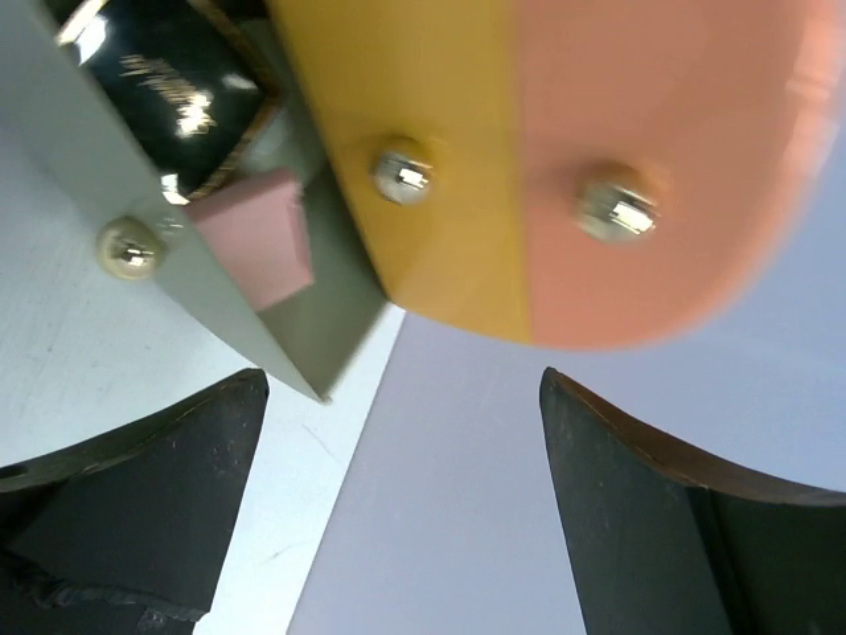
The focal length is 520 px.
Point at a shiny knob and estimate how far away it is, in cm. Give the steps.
Position in the image: (402, 173)
Opposite edges: (402, 139), (402, 204)
Apparent size = 204 - 139 = 65 px
True size ~ 2.3 cm
Depth = focal length * true size / apparent size = 520 * 2.3 / 65 = 18.4 cm
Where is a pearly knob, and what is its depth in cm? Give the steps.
Position in the image: (128, 249)
Opposite edges: (108, 274), (147, 227)
Apparent size = sqrt((147 - 108)**2 + (274 - 227)**2) = 61 px
True size ~ 2.2 cm
Depth = focal length * true size / apparent size = 520 * 2.2 / 61 = 18.8 cm
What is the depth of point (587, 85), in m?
0.139
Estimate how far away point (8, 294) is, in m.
0.210
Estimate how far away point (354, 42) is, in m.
0.161
